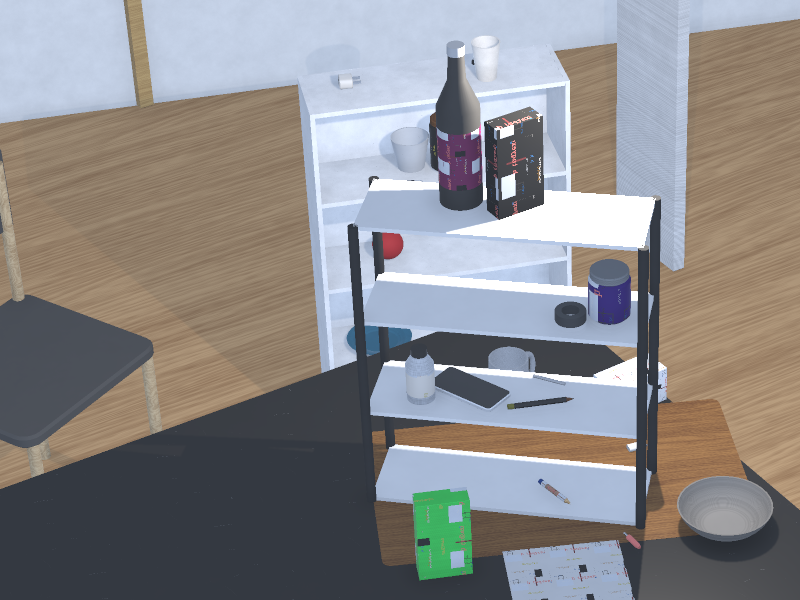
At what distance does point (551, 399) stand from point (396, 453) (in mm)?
378

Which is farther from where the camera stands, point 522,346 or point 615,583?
point 522,346

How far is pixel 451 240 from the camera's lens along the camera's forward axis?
5468 mm

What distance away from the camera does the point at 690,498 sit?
421.8 centimetres

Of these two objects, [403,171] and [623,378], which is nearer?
[623,378]

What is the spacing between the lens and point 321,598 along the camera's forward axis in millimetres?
4079

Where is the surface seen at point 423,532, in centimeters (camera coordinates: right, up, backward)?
(4.1, -40.6, -404.9)

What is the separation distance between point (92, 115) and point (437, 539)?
3.31 metres

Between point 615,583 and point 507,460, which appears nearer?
point 615,583

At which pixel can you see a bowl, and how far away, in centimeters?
(725,507), 422.8 centimeters

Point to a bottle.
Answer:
(459, 137)

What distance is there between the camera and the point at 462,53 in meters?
3.87

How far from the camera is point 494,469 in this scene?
4352 mm

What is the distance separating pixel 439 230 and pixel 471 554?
0.59 meters

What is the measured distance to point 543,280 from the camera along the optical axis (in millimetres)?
5635

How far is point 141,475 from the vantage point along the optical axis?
14.443 feet

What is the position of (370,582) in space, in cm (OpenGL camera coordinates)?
(-5.2, -50.1, -410.9)

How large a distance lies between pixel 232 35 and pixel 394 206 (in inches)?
122.47

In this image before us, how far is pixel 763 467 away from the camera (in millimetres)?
5447
